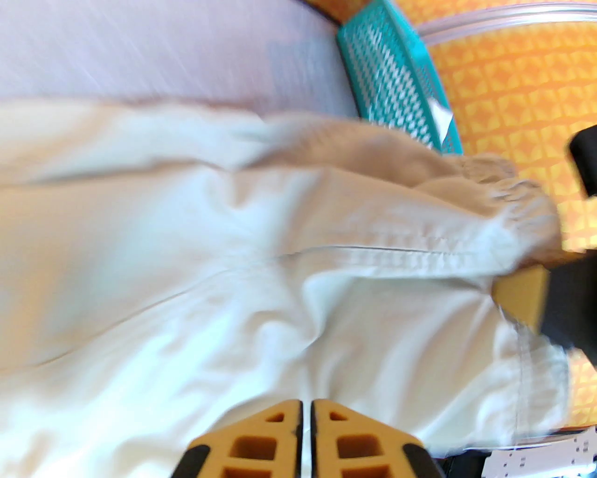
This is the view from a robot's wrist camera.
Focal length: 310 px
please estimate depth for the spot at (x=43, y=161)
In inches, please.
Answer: Its depth is about 4.1 in.
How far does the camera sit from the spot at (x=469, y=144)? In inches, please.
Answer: Roughly 20.3 in.
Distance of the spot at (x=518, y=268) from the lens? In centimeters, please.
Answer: I'd say 14.4 cm.
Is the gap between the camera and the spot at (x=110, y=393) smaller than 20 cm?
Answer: Yes
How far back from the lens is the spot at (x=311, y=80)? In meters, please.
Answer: Roughly 0.310 m from the viewpoint.
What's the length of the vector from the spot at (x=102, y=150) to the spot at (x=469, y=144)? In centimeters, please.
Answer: About 60.1 cm.
